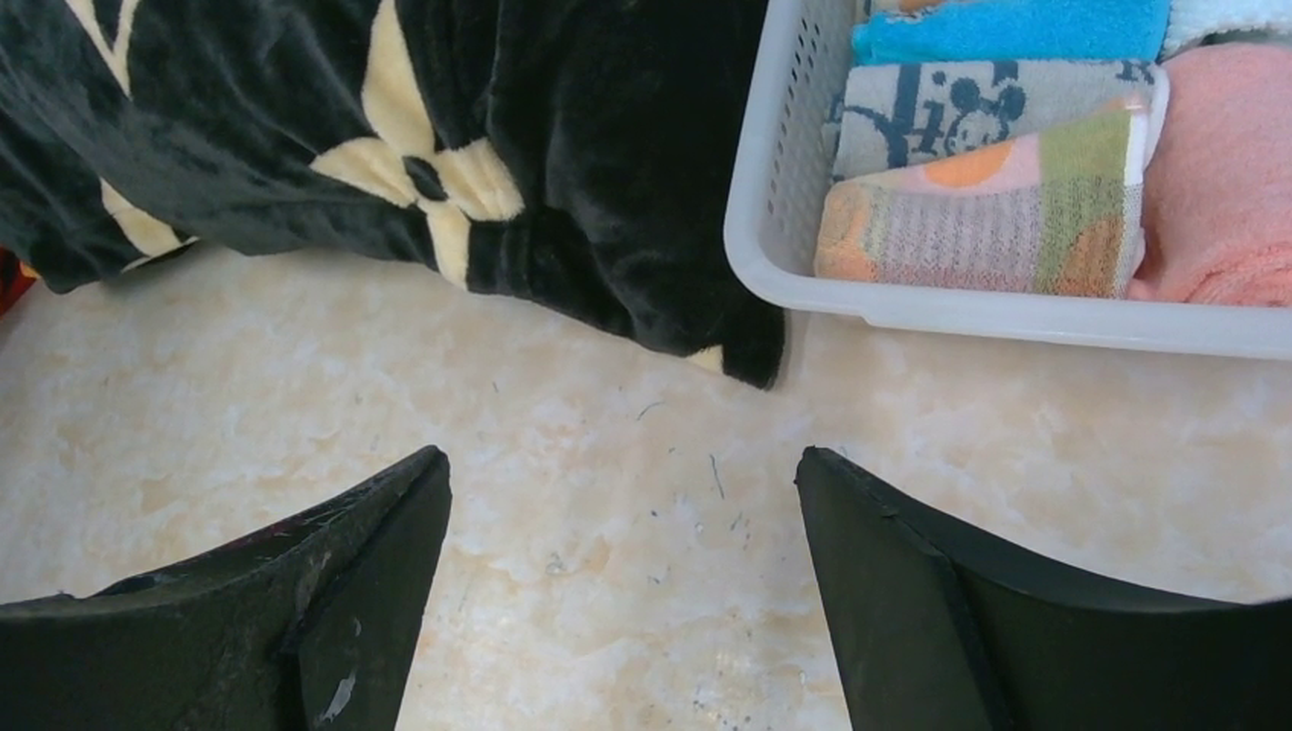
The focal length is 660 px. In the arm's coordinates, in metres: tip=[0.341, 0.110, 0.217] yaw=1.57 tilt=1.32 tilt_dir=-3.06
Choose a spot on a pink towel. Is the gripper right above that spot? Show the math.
Pink towel: pixel (1218, 181)
Where the gripper would land: (763, 579)
Offset right in the picture ~ 0.196 m
Offset up in the picture ~ 0.125 m
Picture right, in the arm's axes = (cos(yaw), sin(yaw)) = (cos(1.57), sin(1.57)) = (0.001, 1.000)
Picture up, in the arm's axes = (-sin(yaw), cos(yaw)) = (-1.000, 0.001)
Move = offset right * picture right + offset up * picture up = 0.196 * (0.001, 1.000) + 0.125 * (-1.000, 0.001) = (-0.125, 0.196) m
Goal = tip + move = (0.341, 0.110) + (-0.125, 0.196) = (0.216, 0.306) m
Length of the move = sqrt((-0.125)**2 + 0.196**2) = 0.232 m
Lined up (within 0.02 m)? 0.232 >= 0.02, so no
